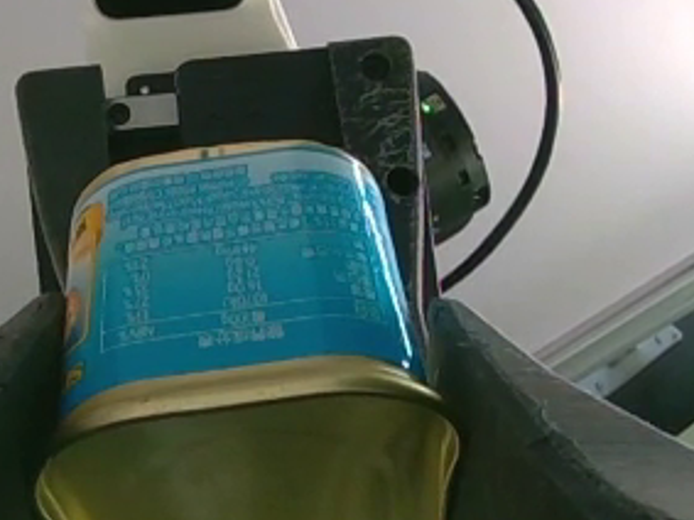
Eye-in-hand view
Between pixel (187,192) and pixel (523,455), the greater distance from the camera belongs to pixel (187,192).
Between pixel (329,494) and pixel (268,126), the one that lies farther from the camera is pixel (268,126).
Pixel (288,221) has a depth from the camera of 133 millimetres.
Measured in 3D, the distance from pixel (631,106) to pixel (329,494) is 759 millimetres.
